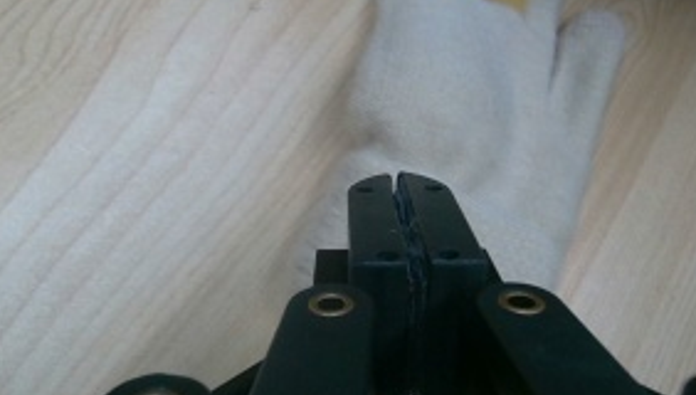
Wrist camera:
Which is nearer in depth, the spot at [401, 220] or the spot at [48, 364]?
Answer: spot at [401, 220]
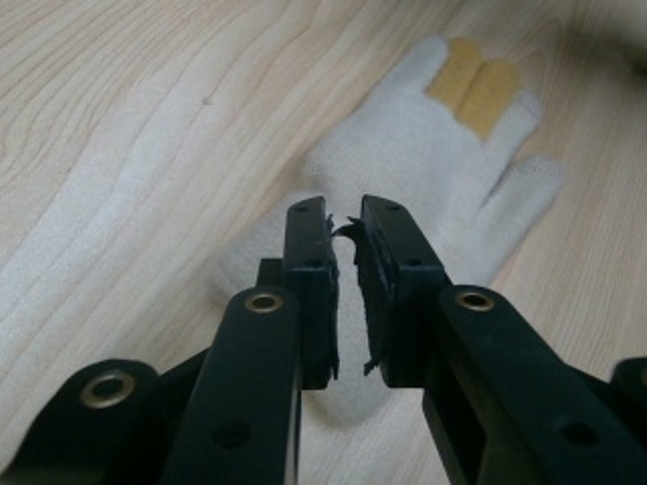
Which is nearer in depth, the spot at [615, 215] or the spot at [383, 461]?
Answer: spot at [383, 461]
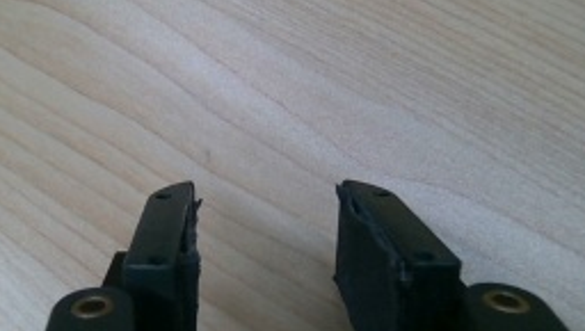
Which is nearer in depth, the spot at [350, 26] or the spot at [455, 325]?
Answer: spot at [455, 325]
